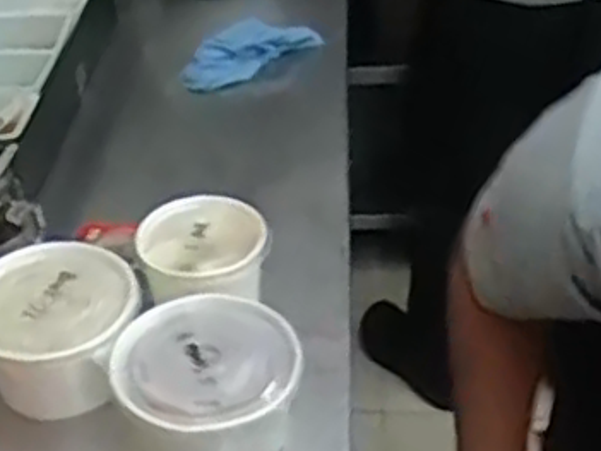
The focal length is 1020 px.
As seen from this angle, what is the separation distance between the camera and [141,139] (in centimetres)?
181.2

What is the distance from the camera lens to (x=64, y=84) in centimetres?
119.6

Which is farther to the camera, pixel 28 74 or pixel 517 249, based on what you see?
pixel 28 74

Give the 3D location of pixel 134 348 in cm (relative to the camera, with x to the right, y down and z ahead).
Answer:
(-12.2, 9.1, 74.7)

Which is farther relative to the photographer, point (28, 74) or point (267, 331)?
point (28, 74)

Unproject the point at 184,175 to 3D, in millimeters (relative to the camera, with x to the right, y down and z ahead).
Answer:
(-212, -90, 1849)

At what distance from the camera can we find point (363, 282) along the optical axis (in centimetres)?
210.4

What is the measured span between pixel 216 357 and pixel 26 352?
14.3 cm

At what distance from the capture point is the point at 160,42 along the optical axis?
1550 millimetres

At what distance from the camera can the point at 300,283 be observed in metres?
0.913

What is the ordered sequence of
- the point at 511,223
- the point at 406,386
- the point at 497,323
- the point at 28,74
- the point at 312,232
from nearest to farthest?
1. the point at 511,223
2. the point at 497,323
3. the point at 312,232
4. the point at 28,74
5. the point at 406,386

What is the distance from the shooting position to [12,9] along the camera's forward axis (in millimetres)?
1190

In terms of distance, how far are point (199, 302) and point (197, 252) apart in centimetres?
7.8

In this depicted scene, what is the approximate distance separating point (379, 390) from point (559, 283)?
1.400m

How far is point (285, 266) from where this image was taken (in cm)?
91.0

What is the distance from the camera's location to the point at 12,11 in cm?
118.3

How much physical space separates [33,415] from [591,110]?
50.1 cm

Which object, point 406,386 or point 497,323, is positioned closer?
point 497,323

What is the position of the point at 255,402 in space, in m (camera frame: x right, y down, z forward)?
(-0.032, 0.125, 0.726)

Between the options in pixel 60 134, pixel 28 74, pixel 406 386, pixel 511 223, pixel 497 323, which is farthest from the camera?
pixel 406 386

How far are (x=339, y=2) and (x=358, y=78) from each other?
760 mm

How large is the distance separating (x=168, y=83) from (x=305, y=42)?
1.429 feet

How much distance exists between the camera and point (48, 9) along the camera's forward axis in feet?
3.863
